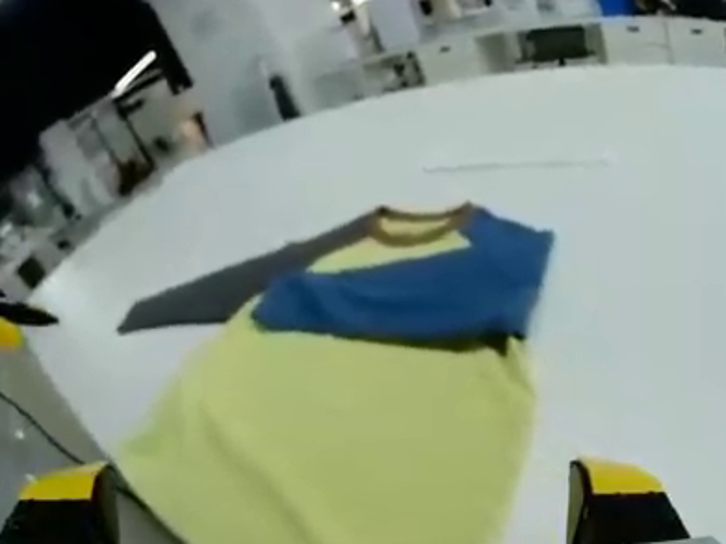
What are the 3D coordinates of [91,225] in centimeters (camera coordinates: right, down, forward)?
(-397.0, -75.3, 480.9)

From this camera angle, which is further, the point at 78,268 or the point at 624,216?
the point at 78,268

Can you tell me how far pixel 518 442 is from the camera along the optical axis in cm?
22.6

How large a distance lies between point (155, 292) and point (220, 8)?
2885mm

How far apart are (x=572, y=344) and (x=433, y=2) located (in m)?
4.84

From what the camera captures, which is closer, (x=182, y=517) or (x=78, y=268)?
(x=182, y=517)

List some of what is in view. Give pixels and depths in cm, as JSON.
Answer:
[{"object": "blue sleeve", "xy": [411, 294], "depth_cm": 37.9}]

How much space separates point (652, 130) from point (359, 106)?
0.92 metres

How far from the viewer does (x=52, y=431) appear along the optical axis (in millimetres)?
423

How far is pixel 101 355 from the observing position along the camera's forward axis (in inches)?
21.49

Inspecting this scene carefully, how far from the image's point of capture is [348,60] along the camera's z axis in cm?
254.1

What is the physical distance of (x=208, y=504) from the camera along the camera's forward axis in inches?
10.38

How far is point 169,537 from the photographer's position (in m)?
0.26

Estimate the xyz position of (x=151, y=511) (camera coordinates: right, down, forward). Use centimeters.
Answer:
(-20.3, 23.0, 28.9)

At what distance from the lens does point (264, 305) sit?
449mm

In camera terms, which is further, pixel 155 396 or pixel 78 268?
pixel 78 268

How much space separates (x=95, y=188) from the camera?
15.833 ft

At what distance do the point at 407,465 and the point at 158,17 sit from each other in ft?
12.91
